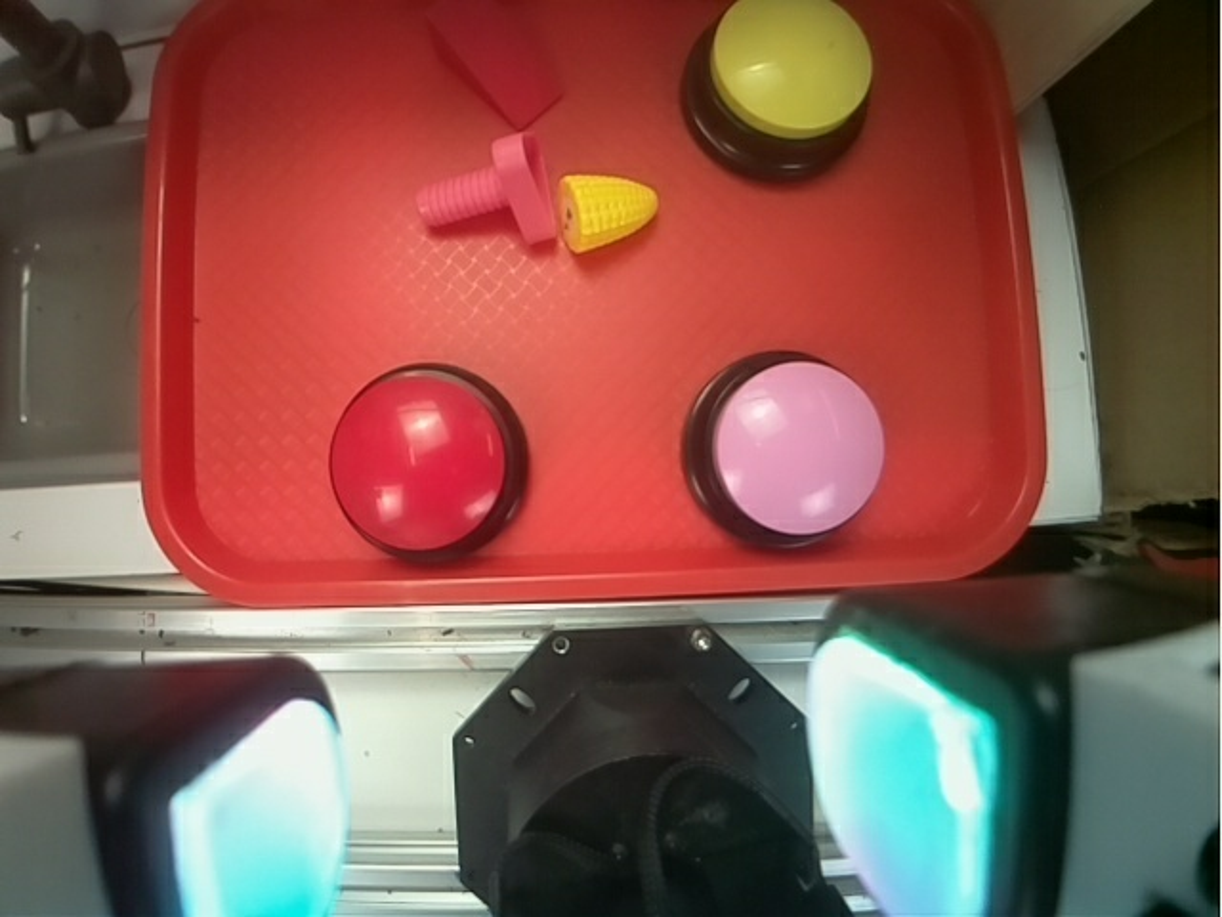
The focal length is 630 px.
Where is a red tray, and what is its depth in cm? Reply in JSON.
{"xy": [249, 383], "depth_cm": 28.6}
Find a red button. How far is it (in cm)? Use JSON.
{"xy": [426, 463], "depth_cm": 25.2}
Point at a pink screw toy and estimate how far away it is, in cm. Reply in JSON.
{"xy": [493, 190], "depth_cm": 27.0}
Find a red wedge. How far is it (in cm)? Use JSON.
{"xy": [501, 56], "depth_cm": 29.2}
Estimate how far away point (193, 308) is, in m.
0.29
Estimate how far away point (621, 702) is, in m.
0.24
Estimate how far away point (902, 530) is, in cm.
29.1
